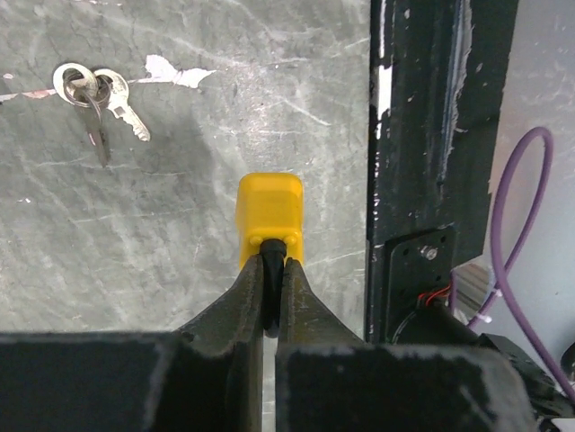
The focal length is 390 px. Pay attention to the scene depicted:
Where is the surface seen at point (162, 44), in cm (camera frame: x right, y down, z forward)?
(-6.3, -8.6, 19.5)

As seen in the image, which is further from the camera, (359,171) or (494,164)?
(494,164)

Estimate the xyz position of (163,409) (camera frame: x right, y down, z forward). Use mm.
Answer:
(-11, 17, 34)

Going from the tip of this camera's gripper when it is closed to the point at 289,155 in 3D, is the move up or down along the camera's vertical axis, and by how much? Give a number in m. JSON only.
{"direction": "up", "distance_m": 0.057}

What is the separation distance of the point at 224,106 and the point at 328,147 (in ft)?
0.248

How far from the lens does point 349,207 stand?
286 mm

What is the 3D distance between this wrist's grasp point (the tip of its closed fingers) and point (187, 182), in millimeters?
103

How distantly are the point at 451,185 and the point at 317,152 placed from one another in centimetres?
12.9

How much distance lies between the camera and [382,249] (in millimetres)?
315

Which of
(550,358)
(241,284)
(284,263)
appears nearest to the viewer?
(241,284)

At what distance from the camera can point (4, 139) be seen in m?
0.183

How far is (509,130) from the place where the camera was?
0.321 meters

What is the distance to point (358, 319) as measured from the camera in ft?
1.109

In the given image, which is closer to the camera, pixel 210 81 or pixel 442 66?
pixel 210 81

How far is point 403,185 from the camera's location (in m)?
0.298

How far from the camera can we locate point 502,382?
3.2cm

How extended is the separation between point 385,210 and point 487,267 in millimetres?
161

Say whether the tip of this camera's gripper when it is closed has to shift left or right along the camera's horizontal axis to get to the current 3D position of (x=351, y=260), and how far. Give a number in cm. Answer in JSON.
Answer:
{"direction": "right", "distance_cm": 5.4}

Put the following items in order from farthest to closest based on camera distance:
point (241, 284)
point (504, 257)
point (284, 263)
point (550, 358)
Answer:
point (504, 257) > point (550, 358) > point (284, 263) > point (241, 284)

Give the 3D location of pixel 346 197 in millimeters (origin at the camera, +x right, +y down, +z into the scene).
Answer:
(43, -13, 280)

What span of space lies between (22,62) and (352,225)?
8.65 inches

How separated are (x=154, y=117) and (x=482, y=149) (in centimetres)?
25.3

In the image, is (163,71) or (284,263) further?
(163,71)

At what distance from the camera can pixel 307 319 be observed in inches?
3.39

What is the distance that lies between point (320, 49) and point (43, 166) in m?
0.163

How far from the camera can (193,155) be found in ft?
0.732

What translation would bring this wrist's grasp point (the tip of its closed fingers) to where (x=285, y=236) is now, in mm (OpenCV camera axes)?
(2, -11, -3)
